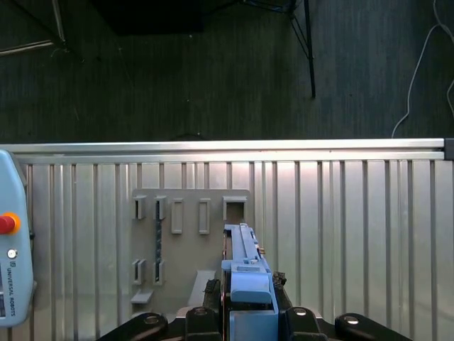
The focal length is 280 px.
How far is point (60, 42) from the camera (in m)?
1.16
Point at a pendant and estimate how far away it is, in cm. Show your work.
Position in the image: (10, 263)
Opposite edges: (17, 165), (17, 325)
Apparent size = 325 - 165 = 160 px
Real size ≈ 26.3 cm
Depth = focal length · real size / apparent size = 280 · 26.3 / 160 = 46.0 cm
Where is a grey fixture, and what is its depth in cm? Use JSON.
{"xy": [187, 239], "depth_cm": 48.4}
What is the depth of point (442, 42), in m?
1.31
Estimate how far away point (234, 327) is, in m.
0.12
